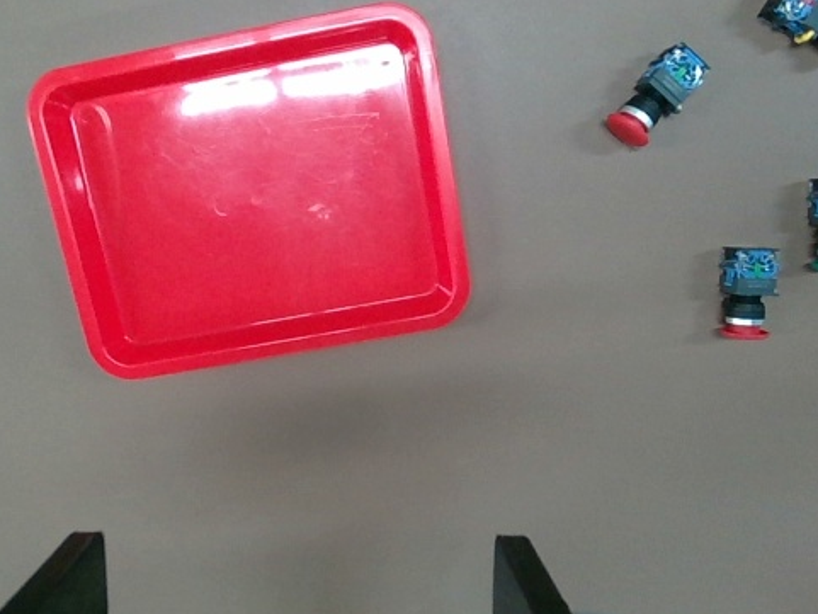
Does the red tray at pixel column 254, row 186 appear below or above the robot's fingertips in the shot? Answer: above
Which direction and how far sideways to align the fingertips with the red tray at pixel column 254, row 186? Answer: left: 6.7cm
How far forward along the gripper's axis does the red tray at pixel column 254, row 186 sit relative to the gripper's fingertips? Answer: 41.2cm
